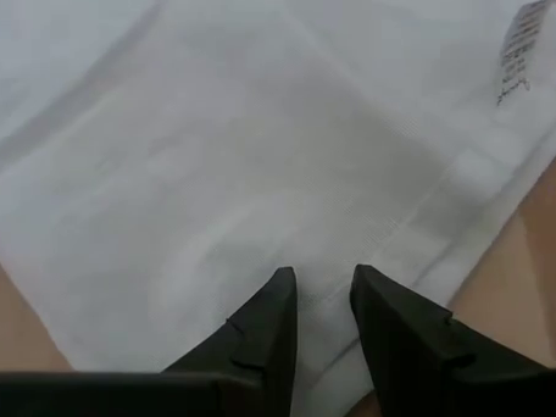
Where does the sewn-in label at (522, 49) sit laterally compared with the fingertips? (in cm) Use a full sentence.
The lateral move that lines the hand up with the sewn-in label at (522, 49) is 6.9 cm right.

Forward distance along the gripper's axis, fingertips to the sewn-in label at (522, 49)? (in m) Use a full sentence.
Projected onto the approach axis, the distance from the fingertips to the sewn-in label at (522, 49) comes to 0.048 m.

